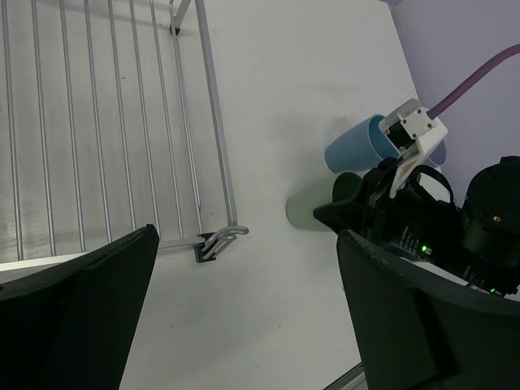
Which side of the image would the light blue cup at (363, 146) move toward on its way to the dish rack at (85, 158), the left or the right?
Left.
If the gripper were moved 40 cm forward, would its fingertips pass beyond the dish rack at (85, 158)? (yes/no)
Yes.
